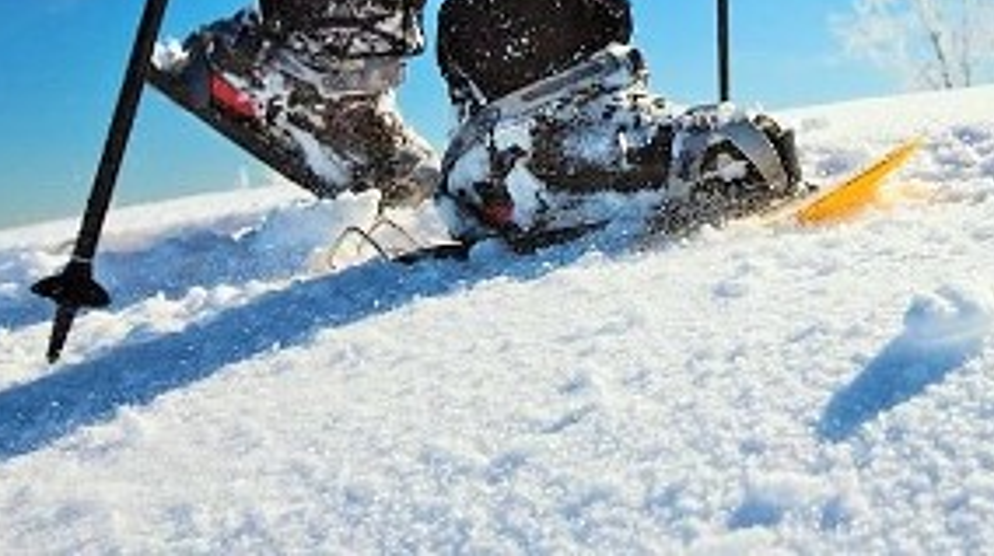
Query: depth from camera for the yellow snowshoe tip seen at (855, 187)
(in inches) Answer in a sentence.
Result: The yellow snowshoe tip seen at (855, 187) appears at a camera distance of 53.5 inches.
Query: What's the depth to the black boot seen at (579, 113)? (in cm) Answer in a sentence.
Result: The range from the camera to the black boot seen at (579, 113) is 138.9 centimetres.
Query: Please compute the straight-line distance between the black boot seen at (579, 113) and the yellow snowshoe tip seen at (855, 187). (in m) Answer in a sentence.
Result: The black boot seen at (579, 113) and the yellow snowshoe tip seen at (855, 187) are 0.240 metres apart.
